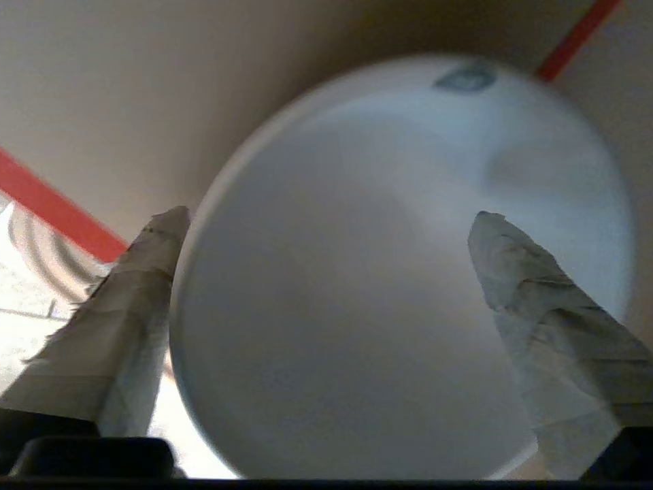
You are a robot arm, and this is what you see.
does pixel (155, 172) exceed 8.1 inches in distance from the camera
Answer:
no
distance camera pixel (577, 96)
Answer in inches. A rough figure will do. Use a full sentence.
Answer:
The z-distance from the camera to pixel (577, 96) is 8 inches.
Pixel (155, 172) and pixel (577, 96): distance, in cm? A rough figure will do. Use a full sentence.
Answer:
Measured in 3D, the distance from pixel (155, 172) to pixel (577, 96) is 19 centimeters.
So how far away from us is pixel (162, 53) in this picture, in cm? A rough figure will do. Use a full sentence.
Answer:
From where the picture was taken, pixel (162, 53) is about 12 centimeters away.
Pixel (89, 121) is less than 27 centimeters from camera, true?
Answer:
yes
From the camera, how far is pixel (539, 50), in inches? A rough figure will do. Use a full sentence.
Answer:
Looking through the camera, pixel (539, 50) is about 7 inches away.
